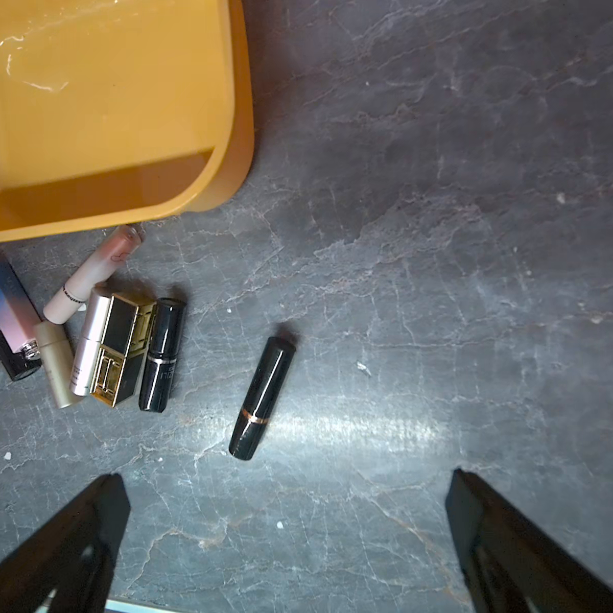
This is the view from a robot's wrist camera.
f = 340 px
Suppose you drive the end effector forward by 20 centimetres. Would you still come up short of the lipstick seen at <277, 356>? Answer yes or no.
No
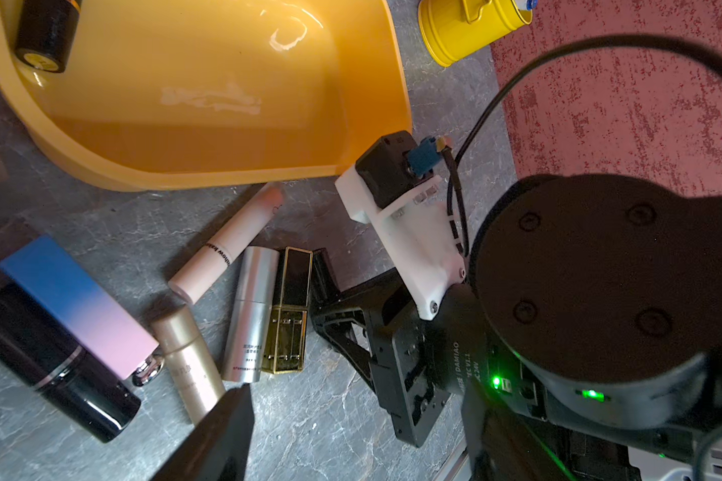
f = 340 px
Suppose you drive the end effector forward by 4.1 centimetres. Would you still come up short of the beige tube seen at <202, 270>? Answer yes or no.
Yes
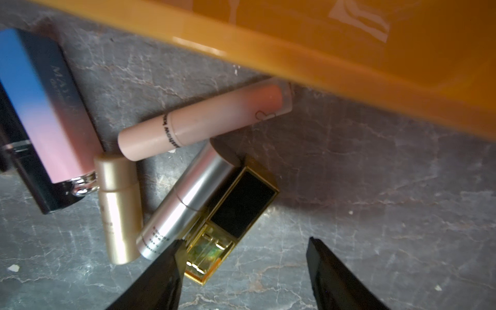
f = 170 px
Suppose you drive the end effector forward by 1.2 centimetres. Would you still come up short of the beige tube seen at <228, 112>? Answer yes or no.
Yes
